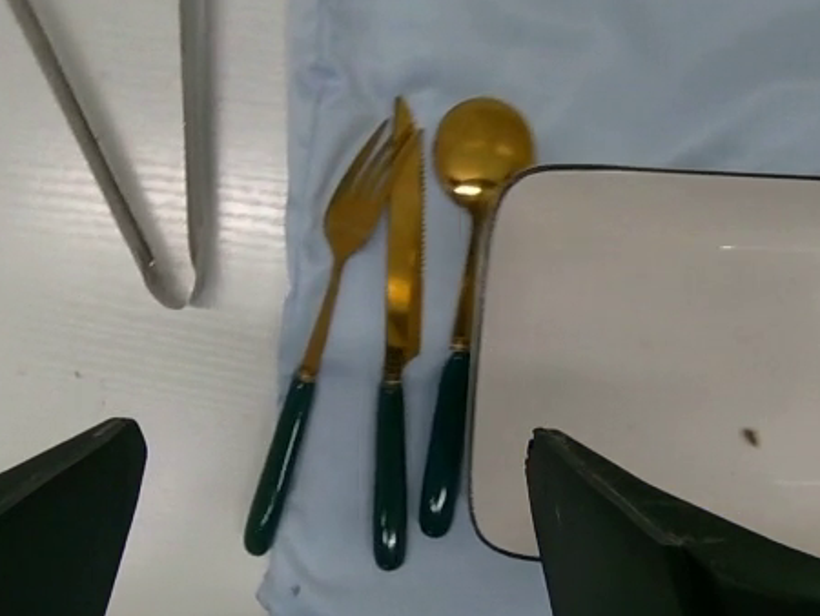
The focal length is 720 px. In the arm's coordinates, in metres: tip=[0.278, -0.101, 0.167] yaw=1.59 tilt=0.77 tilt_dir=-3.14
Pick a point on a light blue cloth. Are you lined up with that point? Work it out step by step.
Light blue cloth: at (669, 42)
Where the gripper would land, going straight down: (341, 358)
Error right in the image ≈ 0.127 m
Error up in the image ≈ 0.126 m
Image right, in the arm's axes = (cos(yaw), sin(yaw)) = (cos(1.59), sin(1.59)) = (-0.019, 1.000)
Image up, in the arm's axes = (-sin(yaw), cos(yaw)) = (-1.000, -0.019)
Move = error right × image right + error up × image up = 0.127 × (-0.019, 1.000) + 0.126 × (-1.000, -0.019) = (-0.128, 0.125) m
Goal = tip + move = (0.278, -0.101) + (-0.128, 0.125) = (0.150, 0.024) m
Length of the move = √((-0.128)² + 0.125²) = 0.179 m
Lined up (within 0.02 m)? 0.179 ≥ 0.02, so no
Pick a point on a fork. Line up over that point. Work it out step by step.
Fork: at (365, 188)
Where the gripper would land, going straight down: (341, 358)
Error right in the image ≈ 0.009 m
Error up in the image ≈ 0.069 m
Image right, in the arm's axes = (cos(yaw), sin(yaw)) = (cos(1.59), sin(1.59)) = (-0.019, 1.000)
Image up, in the arm's axes = (-sin(yaw), cos(yaw)) = (-1.000, -0.019)
Move = error right × image right + error up × image up = 0.009 × (-0.019, 1.000) + 0.069 × (-1.000, -0.019) = (-0.069, 0.008) m
Goal = tip + move = (0.278, -0.101) + (-0.069, 0.008) = (0.209, -0.093) m
Length of the move = √((-0.069)² + 0.008²) = 0.069 m
Already lined up (within 0.02 m)? 0.069 ≥ 0.02, so no
